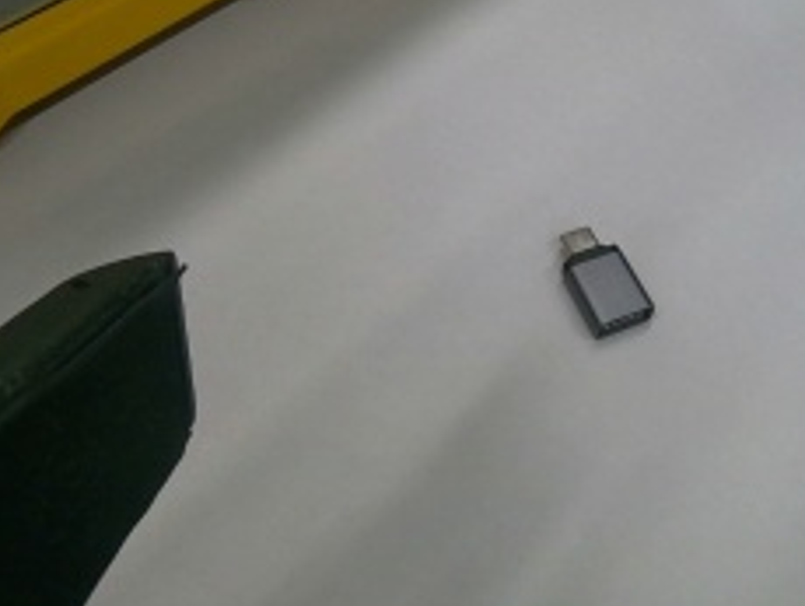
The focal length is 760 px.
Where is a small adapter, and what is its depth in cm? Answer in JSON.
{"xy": [603, 281], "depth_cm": 17.1}
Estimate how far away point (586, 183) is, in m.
0.19
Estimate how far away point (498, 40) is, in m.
0.23
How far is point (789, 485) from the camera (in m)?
0.15
